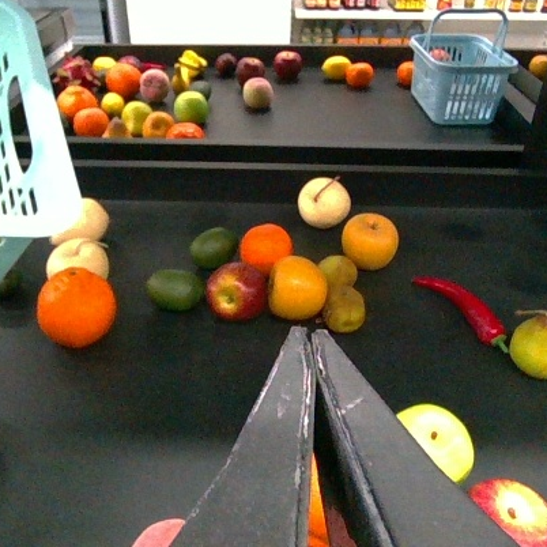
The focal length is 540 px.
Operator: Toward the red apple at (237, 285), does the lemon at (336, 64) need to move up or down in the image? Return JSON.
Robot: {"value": "down"}
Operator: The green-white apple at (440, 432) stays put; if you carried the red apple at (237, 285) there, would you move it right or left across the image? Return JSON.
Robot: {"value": "right"}
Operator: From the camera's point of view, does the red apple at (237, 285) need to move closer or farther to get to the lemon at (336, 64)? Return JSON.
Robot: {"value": "farther"}
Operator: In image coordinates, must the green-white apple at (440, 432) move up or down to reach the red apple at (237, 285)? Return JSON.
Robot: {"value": "up"}
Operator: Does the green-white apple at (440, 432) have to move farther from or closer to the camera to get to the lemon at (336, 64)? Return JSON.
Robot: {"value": "farther"}
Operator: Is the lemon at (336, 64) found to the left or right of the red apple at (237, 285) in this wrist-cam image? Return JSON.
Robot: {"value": "right"}
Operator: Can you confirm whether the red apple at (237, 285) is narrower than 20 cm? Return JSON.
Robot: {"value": true}
